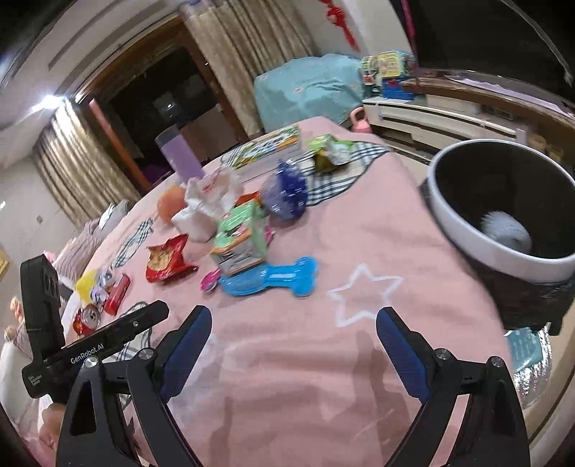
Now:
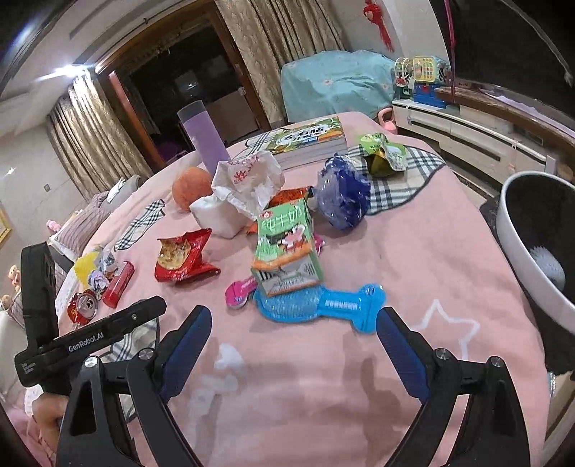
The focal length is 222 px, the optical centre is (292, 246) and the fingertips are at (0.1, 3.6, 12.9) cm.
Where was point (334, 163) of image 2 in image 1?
[279, 168]
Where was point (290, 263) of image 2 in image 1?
[237, 246]
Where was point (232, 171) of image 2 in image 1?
[200, 185]
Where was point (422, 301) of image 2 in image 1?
[349, 266]
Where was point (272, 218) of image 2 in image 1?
[230, 218]
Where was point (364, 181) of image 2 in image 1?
[302, 177]
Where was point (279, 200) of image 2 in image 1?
[238, 204]
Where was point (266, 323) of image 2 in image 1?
[229, 299]
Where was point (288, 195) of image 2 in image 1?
[245, 199]
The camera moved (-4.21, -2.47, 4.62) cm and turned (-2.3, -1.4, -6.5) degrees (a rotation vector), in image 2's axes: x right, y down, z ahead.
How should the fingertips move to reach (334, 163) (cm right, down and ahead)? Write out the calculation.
Same point in image 1: (279, 168)
Lens distortion: too large to triangulate
Estimated depth ≈ 22.2 cm
Right of the camera ≈ 4.6 cm
Down from the camera ≈ -8.8 cm
Offset = (right, down, depth) - fingertips = (4.6, -8.8, 22.2) - (0.1, 3.6, 12.9) = (4.5, -12.4, 9.3) cm
Would the fingertips close on that exact spot? no
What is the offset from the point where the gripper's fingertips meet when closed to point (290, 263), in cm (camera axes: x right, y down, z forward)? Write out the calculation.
Same point in image 1: (237, 246)
Lens distortion: small
Without the rotation = (237, 246) rotated by (2.3, 1.4, 6.5) degrees = (243, 231)
Shift in x = 243 - 290 = -47 px
Pixels from centre = 243 - 292 = -49 px
Depth = (focal length · move right - pixels from centre · move ahead) / shift = (222 · (-4.21) - (-49) · 4.62) / (-47) = (-934.62 - (-226.38)) / (-47) = -708.24 / (-47) = 15.1 cm
Right of the camera = (x - centre x) · depth / focal length = (290 - 292) · 15.1 / 222 = -0.1 cm
Down from the camera = (y - centre y) · depth / focal length = (263 - 246) · 15.1 / 222 = 1.2 cm
Offset = (right, down, depth) - fingertips = (-0.1, 1.2, 15.1) - (0.1, 3.6, 12.9) = (-0.2, -2.4, 2.2) cm
Would the fingertips close on that exact spot? no
